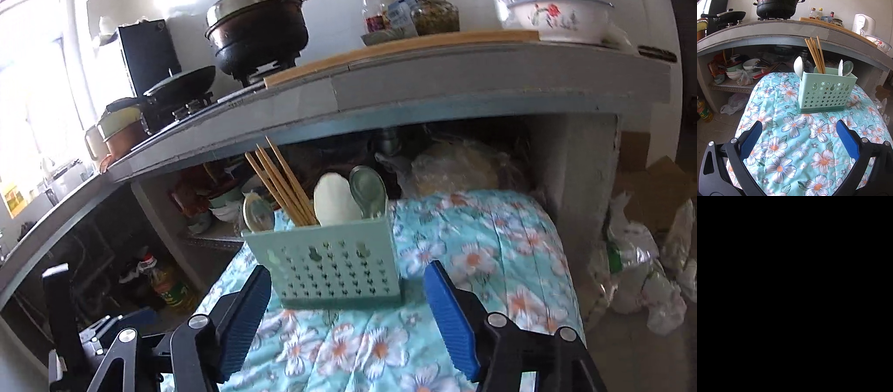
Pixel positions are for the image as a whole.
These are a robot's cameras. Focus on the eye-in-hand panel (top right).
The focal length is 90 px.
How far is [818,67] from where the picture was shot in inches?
10.46

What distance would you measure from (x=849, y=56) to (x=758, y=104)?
0.48m

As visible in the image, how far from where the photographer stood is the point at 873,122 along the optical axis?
264 mm

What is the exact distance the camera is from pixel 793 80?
42.7 cm

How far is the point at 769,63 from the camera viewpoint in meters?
0.67

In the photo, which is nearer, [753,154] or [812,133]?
[753,154]

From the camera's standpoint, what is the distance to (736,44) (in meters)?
0.35

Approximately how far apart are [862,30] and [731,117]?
1397mm

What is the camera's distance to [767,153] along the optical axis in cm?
19.1

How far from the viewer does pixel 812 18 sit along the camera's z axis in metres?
0.60

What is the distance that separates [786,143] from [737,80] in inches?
24.83

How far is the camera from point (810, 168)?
0.550ft

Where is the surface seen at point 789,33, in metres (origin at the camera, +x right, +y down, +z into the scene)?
(-0.027, -0.260, 0.305)

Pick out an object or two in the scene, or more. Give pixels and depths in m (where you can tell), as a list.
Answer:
- black pot (776, 9)
- pale green utensil holder (826, 93): 0.268 m
- grey kitchen counter (783, 30): 0.298 m
- floral cloth (799, 150): 0.205 m
- white kettle (863, 22)
- oil bottle (703, 109)

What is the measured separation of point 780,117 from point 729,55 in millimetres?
1042

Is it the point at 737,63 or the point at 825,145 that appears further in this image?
the point at 737,63

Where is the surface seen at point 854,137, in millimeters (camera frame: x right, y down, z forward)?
(57, 39, 70)

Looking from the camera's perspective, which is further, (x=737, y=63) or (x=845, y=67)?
(x=737, y=63)
